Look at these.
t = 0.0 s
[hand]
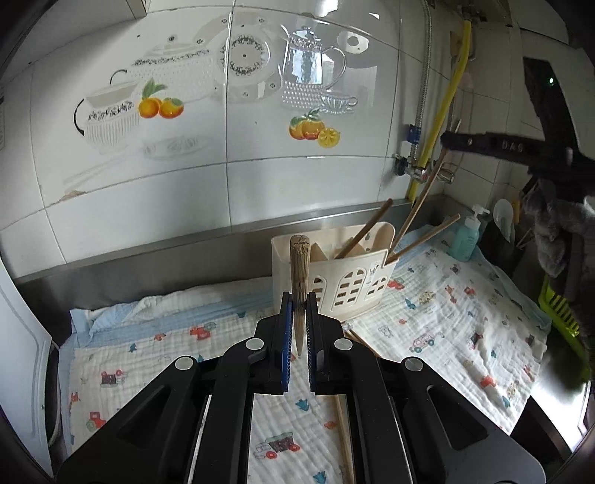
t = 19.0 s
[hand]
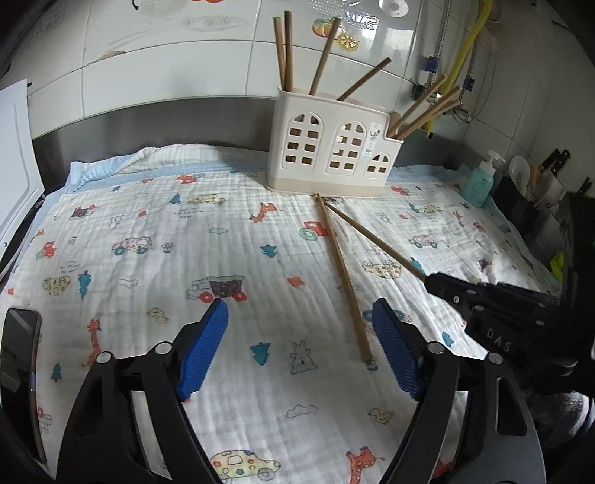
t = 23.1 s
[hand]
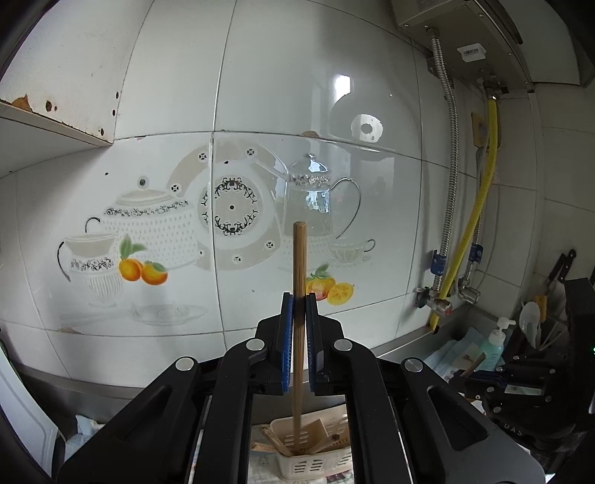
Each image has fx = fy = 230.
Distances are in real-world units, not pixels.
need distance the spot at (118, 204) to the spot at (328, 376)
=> Somewhere around 26.5 centimeters.
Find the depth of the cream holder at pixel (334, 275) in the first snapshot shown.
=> Close to 28.6 centimeters.
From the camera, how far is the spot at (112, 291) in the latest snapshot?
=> Depth: 21.1 centimeters.
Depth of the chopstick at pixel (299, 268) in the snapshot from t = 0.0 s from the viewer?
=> Roughly 11.3 centimeters from the viewpoint.
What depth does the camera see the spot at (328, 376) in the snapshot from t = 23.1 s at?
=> It's about 6.6 centimeters away.
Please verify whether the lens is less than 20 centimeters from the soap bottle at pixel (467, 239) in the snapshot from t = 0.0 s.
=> no
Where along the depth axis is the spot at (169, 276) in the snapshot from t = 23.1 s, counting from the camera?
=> Roughly 23.8 centimeters.
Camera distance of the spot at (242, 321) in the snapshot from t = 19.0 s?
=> It's 17.3 centimeters away.
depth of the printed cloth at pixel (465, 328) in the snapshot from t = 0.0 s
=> 33.6 centimeters from the camera.
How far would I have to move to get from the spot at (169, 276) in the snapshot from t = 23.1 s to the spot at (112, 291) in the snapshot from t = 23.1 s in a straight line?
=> Around 8.5 centimeters.
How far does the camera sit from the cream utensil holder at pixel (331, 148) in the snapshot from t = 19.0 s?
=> The cream utensil holder at pixel (331, 148) in the snapshot from t = 19.0 s sits about 28.6 centimeters away.
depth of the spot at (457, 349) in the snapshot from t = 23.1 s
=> It's 47.5 centimeters away.
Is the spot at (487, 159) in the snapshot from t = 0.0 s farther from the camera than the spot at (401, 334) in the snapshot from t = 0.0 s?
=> yes
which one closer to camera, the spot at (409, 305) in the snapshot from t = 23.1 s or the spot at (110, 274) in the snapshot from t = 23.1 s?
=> The spot at (110, 274) in the snapshot from t = 23.1 s is the nearer one.
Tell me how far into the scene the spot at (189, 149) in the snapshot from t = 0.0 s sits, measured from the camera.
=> Maybe 27.8 centimeters.
